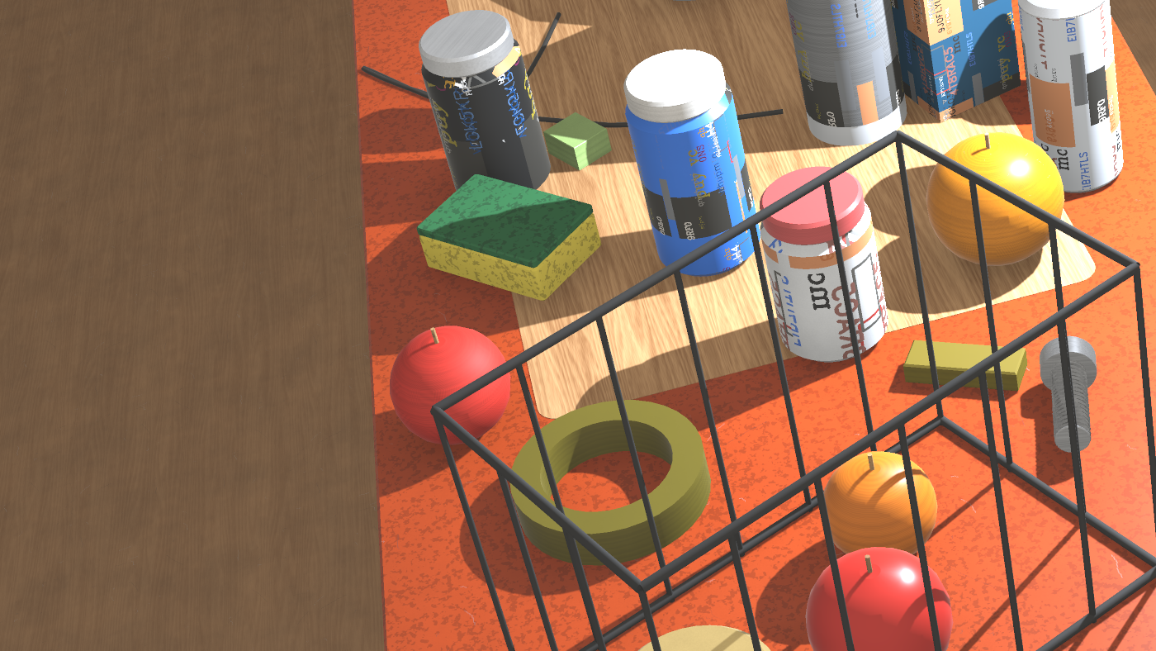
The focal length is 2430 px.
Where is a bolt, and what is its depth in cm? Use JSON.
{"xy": [1081, 385], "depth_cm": 133.2}
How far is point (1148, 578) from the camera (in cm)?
123.3
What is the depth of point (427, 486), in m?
1.415
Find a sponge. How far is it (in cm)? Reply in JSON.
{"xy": [509, 236], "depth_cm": 153.6}
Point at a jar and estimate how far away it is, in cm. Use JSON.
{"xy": [483, 100], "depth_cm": 156.6}
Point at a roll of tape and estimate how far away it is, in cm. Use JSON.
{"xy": [604, 437], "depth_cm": 139.7}
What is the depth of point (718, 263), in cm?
150.3
